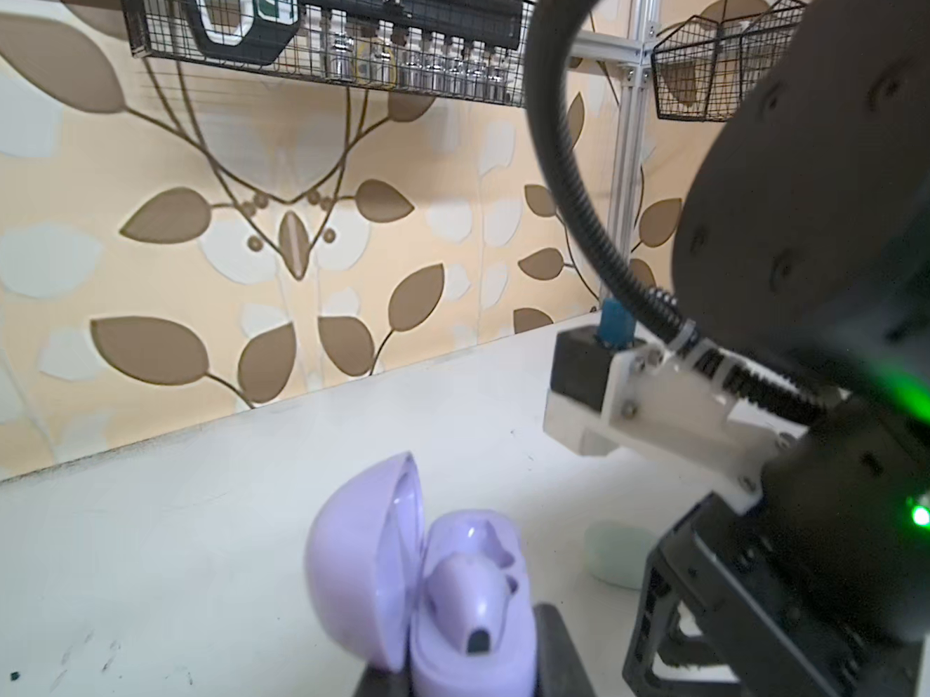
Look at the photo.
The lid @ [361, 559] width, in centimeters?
About 2.0 cm
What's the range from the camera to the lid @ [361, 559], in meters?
About 0.076 m
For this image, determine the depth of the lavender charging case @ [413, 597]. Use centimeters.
About 8.3 cm
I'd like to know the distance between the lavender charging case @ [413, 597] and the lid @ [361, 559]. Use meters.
About 0.013 m
